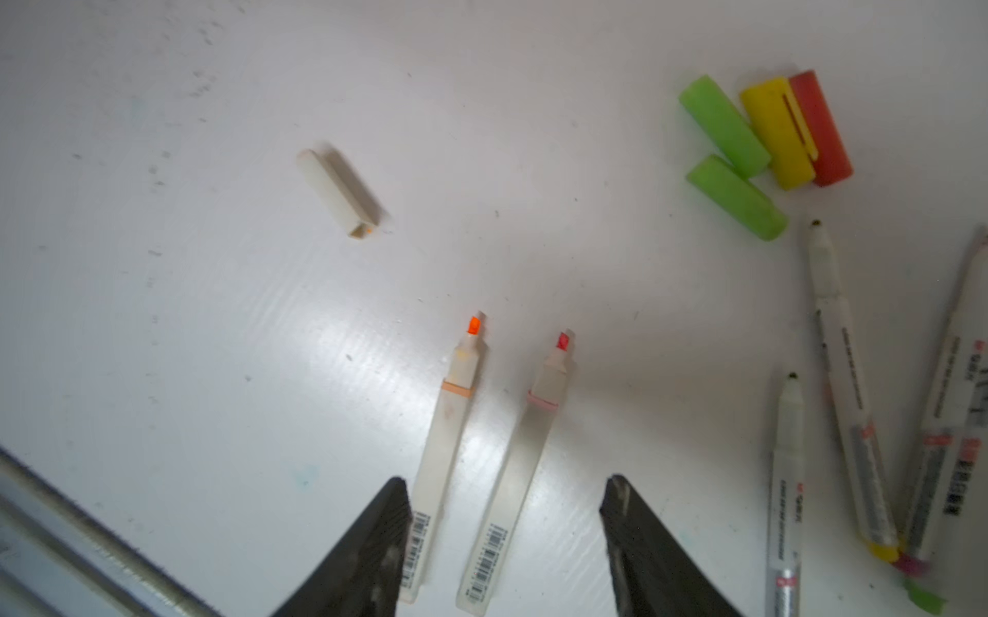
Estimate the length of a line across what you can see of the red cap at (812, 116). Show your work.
Real size: about 4.1 cm
Edge pixels: (797, 74), (836, 182)
Size in the image = sqrt((836 - 797)^2 + (182 - 74)^2) = 115 px
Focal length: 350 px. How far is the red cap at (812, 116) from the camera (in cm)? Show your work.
Distance from the camera = focal length * real size / size in the image = 350 * 4.1 / 115 = 12.5 cm
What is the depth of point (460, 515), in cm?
15.7
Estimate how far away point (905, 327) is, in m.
0.142
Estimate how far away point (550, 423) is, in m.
0.153
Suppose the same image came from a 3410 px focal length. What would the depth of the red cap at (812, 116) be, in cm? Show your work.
Distance from the camera = focal length * real size / size in the image = 3410 * 4.1 / 115 = 121.6 cm
